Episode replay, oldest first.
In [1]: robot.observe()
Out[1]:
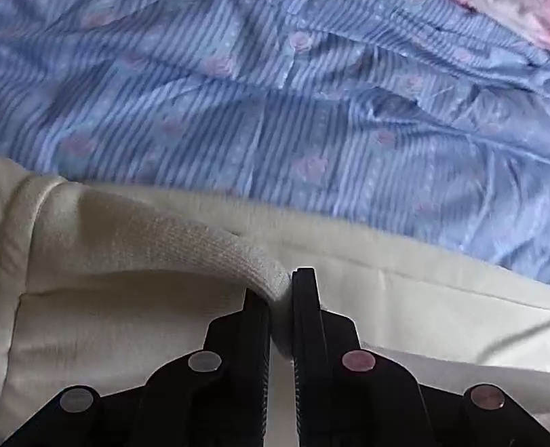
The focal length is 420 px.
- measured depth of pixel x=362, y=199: 30.4 centimeters
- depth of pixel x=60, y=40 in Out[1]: 25.3 centimeters
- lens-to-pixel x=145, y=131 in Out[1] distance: 27.2 centimeters
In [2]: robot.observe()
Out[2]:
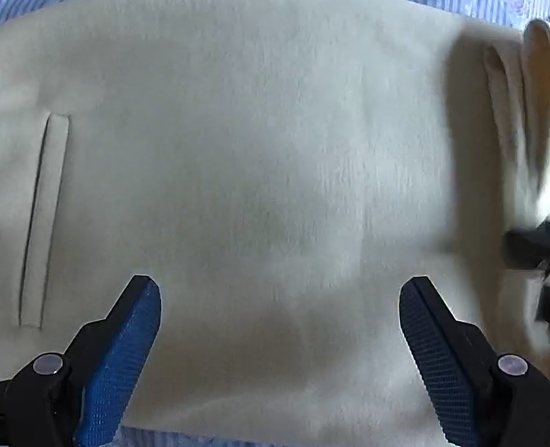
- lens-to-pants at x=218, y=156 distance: 19.4 centimeters
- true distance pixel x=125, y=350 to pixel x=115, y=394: 1.2 centimeters
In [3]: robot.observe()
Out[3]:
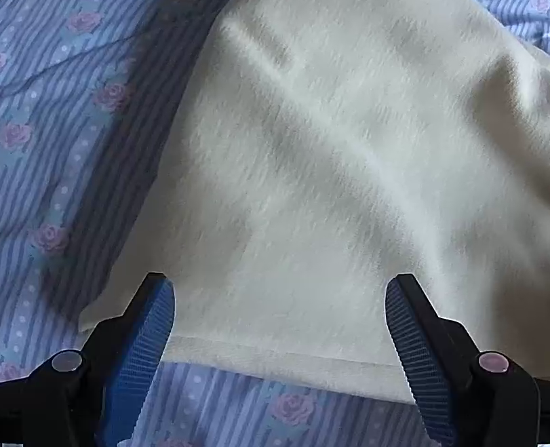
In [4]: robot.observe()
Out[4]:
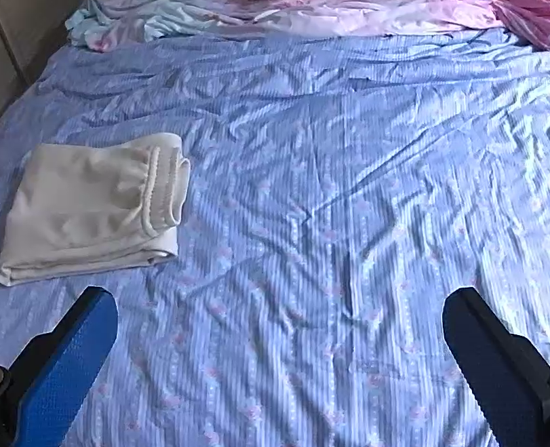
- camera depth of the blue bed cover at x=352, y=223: 60.3 centimeters
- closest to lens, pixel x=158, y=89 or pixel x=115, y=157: pixel x=115, y=157
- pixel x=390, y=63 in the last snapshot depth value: 79.3 centimeters
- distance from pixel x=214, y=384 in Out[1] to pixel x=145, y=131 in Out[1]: 23.3 centimeters
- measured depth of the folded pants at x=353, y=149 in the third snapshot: 17.9 centimeters
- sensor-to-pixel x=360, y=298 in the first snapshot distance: 28.0 centimeters
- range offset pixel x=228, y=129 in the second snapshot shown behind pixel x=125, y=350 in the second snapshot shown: 10.1 centimeters
